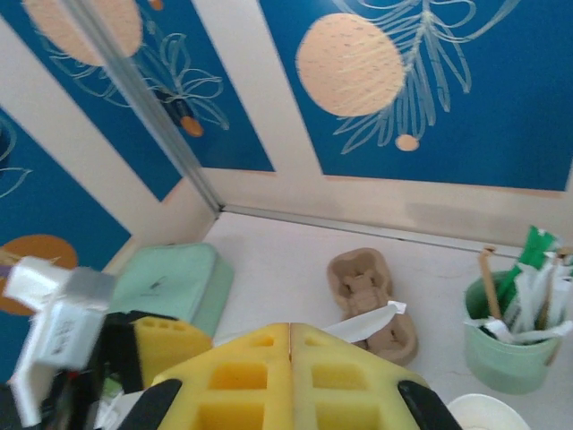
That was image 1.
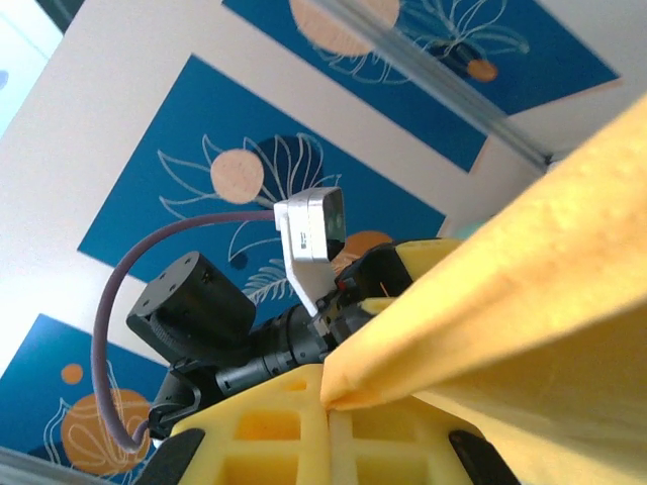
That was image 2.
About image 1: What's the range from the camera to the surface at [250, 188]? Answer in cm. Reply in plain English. It's about 93.0 centimeters away.
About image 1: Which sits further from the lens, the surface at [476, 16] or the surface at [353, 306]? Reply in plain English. The surface at [353, 306], I'd say.
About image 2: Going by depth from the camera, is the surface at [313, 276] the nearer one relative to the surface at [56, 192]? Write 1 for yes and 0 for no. 1
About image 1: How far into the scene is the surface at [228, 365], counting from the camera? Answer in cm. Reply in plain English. The surface at [228, 365] sits about 7.1 centimeters away.
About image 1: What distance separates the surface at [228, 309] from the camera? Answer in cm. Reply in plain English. 76.8 centimeters, roughly.
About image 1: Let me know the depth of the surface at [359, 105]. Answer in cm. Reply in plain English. Estimated at 58.0 centimeters.
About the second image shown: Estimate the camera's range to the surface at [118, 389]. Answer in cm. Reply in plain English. It's roughly 72.6 centimeters from the lens.
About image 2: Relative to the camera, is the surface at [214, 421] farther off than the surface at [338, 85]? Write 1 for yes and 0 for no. 0
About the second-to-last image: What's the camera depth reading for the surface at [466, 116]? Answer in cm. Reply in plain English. Maybe 50.8 centimeters.
